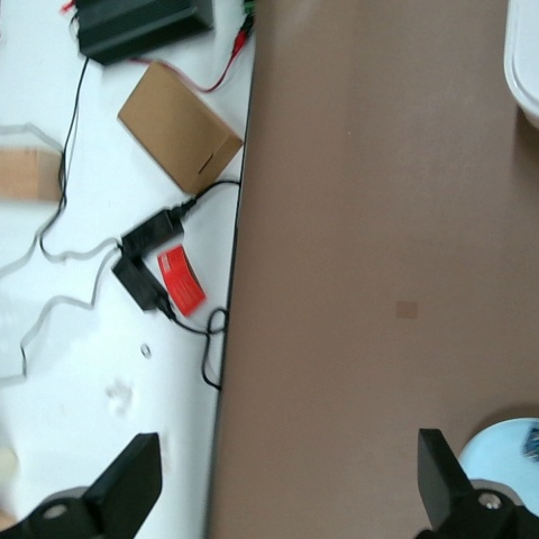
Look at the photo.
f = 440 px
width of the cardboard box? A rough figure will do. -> It measures about 0.13 m.
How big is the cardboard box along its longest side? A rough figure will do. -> It comes to about 0.21 m.
